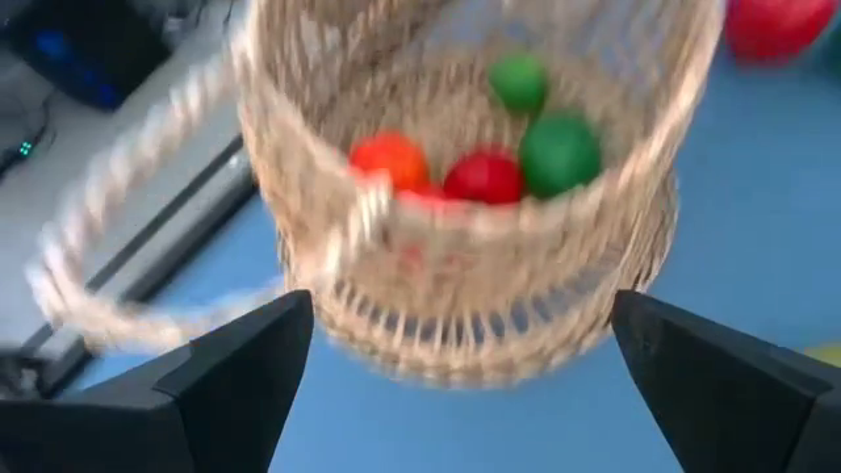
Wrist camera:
Comparing the red fruit at 482,179 with the green lime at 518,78, the object farther away from the gripper's fingertips is the green lime.
Distance to the camera of the green lime, compared with the basket at 463,288: farther.
Sliding the green lime over to the basket at 463,288 would move it in the image in this vertical direction: down.
